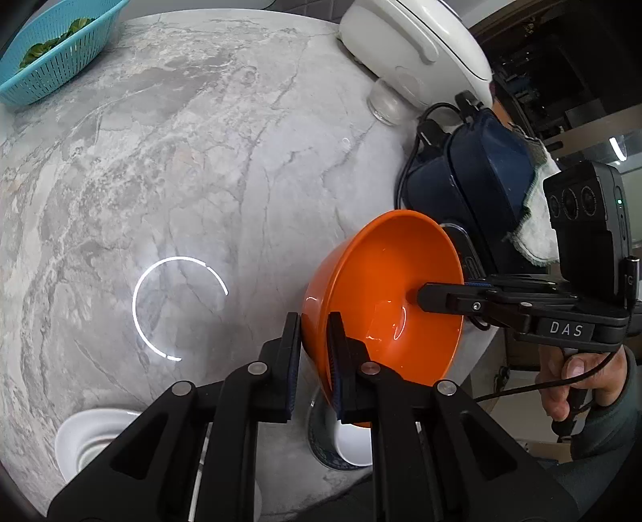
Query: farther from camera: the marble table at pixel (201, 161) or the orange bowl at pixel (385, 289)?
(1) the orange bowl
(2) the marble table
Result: 2
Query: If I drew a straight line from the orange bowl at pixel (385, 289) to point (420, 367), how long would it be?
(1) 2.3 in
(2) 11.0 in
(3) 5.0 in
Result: 1
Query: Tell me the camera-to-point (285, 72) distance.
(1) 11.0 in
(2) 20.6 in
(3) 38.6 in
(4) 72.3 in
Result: 1
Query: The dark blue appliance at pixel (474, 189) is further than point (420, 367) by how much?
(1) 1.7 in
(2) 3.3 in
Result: 2
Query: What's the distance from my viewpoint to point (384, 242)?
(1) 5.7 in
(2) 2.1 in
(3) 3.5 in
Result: 1
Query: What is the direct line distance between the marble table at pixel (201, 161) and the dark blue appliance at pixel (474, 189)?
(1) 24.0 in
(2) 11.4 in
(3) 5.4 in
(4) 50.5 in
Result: 2
